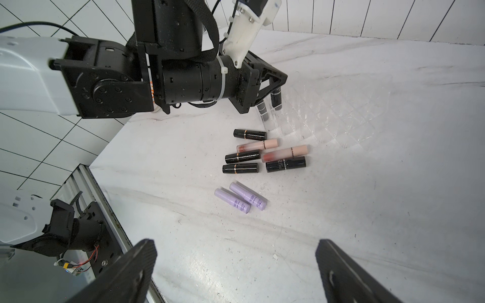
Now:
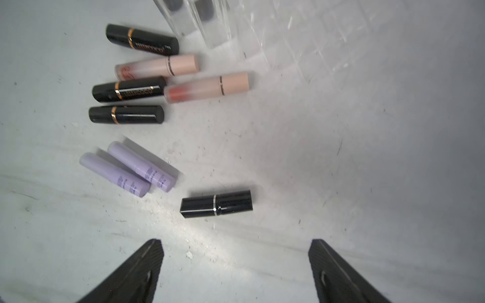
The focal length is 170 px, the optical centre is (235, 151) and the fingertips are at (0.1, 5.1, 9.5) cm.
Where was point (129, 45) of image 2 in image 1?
[243, 137]
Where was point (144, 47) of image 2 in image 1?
[250, 137]
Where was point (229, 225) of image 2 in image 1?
[302, 236]
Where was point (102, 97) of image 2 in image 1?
[229, 160]
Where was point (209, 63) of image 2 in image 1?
[283, 142]
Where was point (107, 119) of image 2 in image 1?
[231, 171]
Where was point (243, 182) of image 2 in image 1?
[309, 206]
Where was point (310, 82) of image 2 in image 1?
[345, 148]
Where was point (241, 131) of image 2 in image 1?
[305, 176]
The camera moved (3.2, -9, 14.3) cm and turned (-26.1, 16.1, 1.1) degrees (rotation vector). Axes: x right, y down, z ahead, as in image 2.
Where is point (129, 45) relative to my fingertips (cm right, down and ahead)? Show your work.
Same point in image 1: (243, 137)
Lens distortion: small
Without the rotation = (243, 137) rotated by (26.1, -16.1, -1.1) degrees = (190, 48)
Disparity in x = 190 − 129 = 61 px
Pixels from centre = 190 − 235 = -45 px
Depth = (focal length × move right − pixels from centre × move ahead) ÷ disparity = (170 × 3.2 − (-45) × 14.3) ÷ 61 = (544 − (-643.5)) ÷ 61 = 1187.5 ÷ 61 = 19.5 cm
Right of the camera ≈ -12.2 cm
Down from the camera ≈ -11.4 cm
From the fingertips = (right, down, depth) − fingertips = (-12.2, -11.4, 19.5) − (0.1, 5.1, 9.5) = (-12.3, -16.5, 10.0) cm
If I closed now, would that point be between the fingertips? no
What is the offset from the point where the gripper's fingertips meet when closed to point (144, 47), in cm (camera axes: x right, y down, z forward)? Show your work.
Same point in image 1: (250, 137)
Lens distortion: small
Without the rotation = (250, 137) rotated by (26.1, -16.1, -1.1) degrees = (198, 48)
Disparity in x = 198 − 144 = 54 px
Pixels from centre = 198 − 235 = -37 px
Depth = (focal length × move right − pixels from centre × move ahead) ÷ disparity = (170 × 3.2 − (-37) × 14.3) ÷ 54 = (544 − (-529.1)) ÷ 54 = 1073.1 ÷ 54 = 19.9 cm
Right of the camera ≈ -10.8 cm
Down from the camera ≈ -11.4 cm
From the fingertips = (right, down, depth) − fingertips = (-10.8, -11.4, 19.9) − (0.1, 5.1, 9.5) = (-10.9, -16.5, 10.4) cm
If I closed now, would that point be between the fingertips? no
